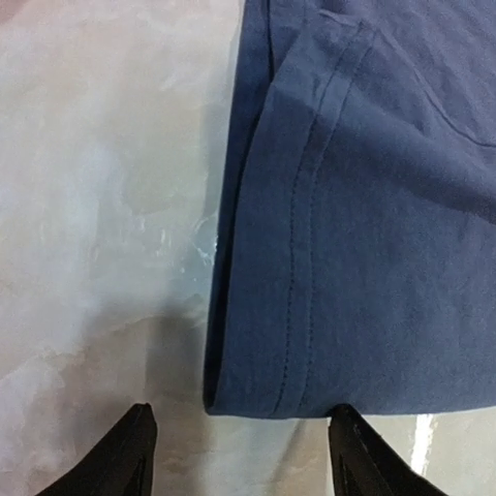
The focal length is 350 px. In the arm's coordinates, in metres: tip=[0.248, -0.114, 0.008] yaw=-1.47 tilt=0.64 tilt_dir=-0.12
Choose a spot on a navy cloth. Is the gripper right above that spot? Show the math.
Navy cloth: at (394, 271)
Spot straight below the gripper: (239, 419)
Error right in the image ~ 0.052 m
Error up in the image ~ 0.046 m
Image right, in the arm's axes = (cos(yaw), sin(yaw)) = (cos(-1.47), sin(-1.47)) = (0.101, -0.995)
Image up, in the arm's axes = (-sin(yaw), cos(yaw)) = (0.995, 0.101)
Move = error right * image right + error up * image up = 0.052 * (0.101, -0.995) + 0.046 * (0.995, 0.101) = (0.051, -0.047) m
New position = tip + move = (0.248, -0.114) + (0.051, -0.047) = (0.299, -0.161) m
Length of the move = sqrt(0.051**2 + (-0.047)**2) = 0.069 m
Lined up (within 0.02 m)? 0.069 >= 0.02, so no
